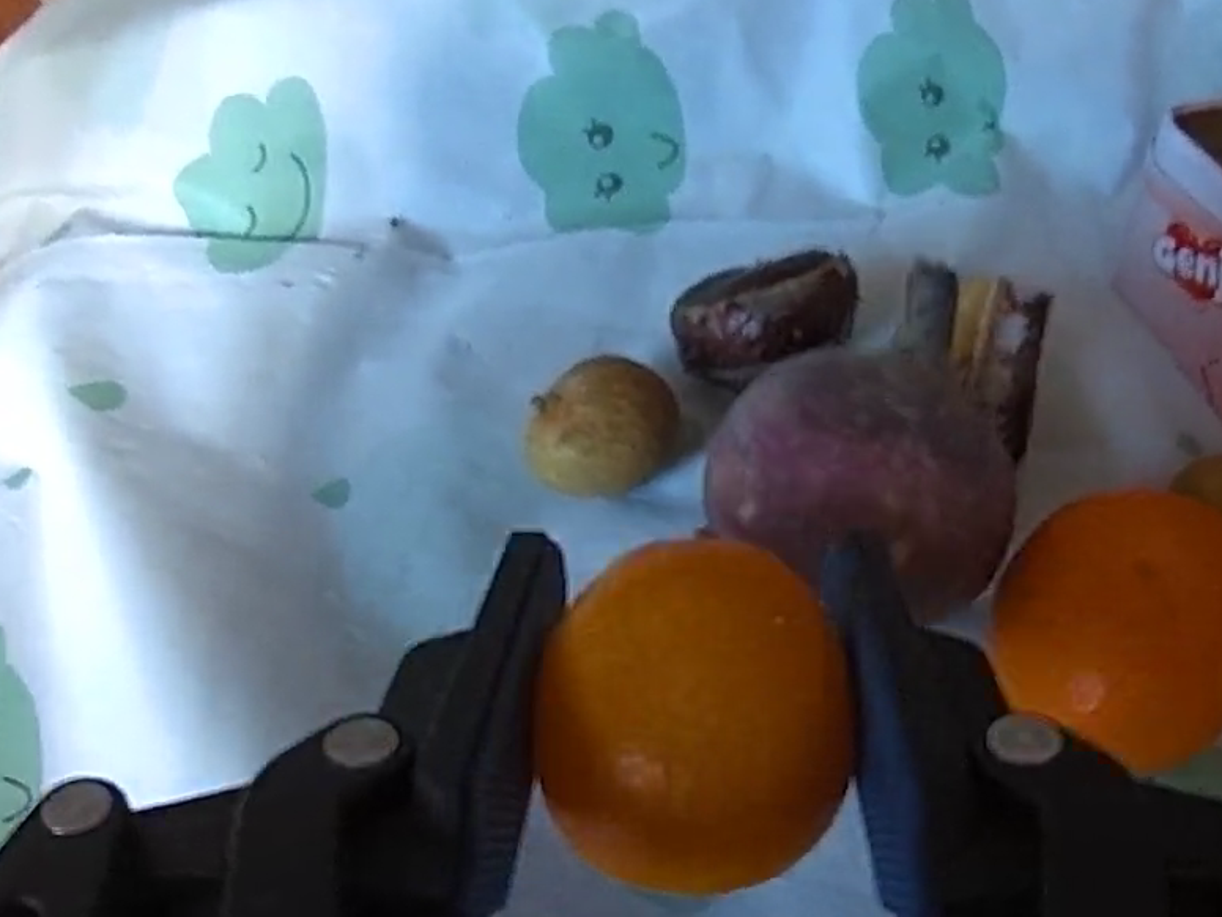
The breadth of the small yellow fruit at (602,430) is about 28 millimeters.
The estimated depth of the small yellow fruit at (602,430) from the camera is 174 millimeters.
